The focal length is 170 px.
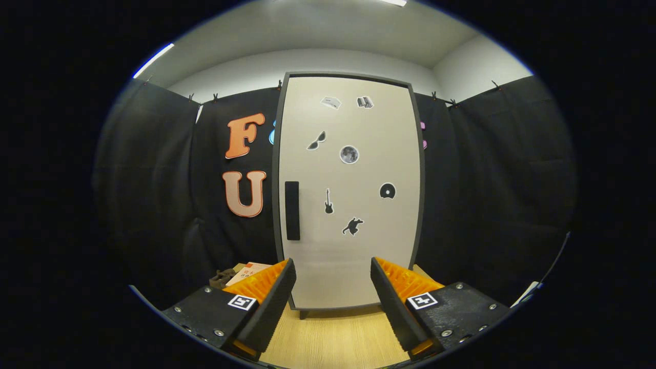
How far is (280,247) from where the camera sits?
35.5 centimetres

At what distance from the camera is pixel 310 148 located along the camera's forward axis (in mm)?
354

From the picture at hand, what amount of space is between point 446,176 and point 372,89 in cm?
88.8

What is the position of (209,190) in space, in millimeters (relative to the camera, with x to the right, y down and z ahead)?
(-792, -2, 876)

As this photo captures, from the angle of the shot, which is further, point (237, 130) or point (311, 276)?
point (237, 130)

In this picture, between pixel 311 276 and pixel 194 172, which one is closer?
pixel 311 276

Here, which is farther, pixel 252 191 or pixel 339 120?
pixel 252 191

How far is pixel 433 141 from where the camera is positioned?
2.971 ft

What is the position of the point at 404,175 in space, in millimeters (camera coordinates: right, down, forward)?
(172, -43, 378)

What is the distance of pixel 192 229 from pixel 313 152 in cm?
102.3

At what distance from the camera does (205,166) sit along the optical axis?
85.6 cm

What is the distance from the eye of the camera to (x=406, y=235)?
38.1cm

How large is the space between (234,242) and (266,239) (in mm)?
244

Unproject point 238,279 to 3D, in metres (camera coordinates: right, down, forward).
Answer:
(-0.380, 0.407, 0.510)

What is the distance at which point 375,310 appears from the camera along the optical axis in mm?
469

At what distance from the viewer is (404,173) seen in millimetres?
378

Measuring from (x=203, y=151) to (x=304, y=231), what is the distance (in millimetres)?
1019

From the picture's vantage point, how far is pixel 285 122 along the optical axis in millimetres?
342

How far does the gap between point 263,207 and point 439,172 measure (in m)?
1.12

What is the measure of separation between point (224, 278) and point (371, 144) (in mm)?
841

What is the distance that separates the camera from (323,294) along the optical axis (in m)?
0.37
